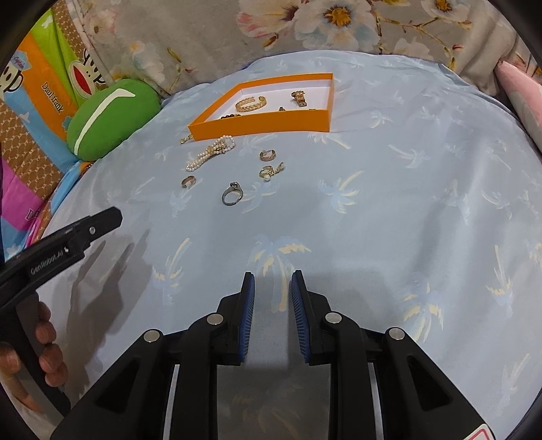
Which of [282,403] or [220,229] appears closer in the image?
[282,403]

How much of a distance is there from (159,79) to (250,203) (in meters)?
0.663

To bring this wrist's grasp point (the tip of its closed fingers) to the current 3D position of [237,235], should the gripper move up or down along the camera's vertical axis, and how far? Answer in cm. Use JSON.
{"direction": "up", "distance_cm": 3.1}

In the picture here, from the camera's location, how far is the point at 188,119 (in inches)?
15.56

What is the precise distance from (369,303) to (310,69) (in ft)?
1.593

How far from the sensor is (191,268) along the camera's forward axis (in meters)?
0.152

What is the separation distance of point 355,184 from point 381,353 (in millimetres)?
141

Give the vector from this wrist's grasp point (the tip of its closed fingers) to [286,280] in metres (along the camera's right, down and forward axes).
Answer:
(0.008, -0.003, 0.002)

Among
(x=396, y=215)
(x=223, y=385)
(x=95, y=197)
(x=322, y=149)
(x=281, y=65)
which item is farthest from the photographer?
(x=281, y=65)

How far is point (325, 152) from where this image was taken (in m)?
0.207

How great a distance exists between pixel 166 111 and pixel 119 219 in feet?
1.503

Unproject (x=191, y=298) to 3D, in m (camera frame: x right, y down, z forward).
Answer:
(-0.058, 0.051, 0.137)

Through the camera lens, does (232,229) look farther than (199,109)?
No

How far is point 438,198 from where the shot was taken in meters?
0.136

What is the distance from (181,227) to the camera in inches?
7.22

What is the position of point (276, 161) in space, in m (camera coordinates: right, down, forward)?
(0.005, -0.070, 0.213)

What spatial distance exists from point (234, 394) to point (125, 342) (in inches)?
4.04

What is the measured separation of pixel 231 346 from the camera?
0.068m

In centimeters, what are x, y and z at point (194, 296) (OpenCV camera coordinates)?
(-5.5, 4.9, 13.7)

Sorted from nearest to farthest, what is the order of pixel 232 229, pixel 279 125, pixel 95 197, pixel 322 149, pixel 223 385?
pixel 223 385 < pixel 232 229 < pixel 322 149 < pixel 279 125 < pixel 95 197

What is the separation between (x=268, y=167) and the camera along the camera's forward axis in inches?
8.09

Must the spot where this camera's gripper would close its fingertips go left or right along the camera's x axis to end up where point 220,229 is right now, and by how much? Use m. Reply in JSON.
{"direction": "left", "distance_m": 0.044}

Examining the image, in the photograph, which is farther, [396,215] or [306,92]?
[306,92]

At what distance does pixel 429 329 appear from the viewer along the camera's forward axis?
0.085 metres

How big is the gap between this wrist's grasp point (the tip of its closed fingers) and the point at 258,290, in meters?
0.011

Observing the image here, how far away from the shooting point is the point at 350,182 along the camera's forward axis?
17.2 cm

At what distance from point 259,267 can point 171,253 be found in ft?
0.273
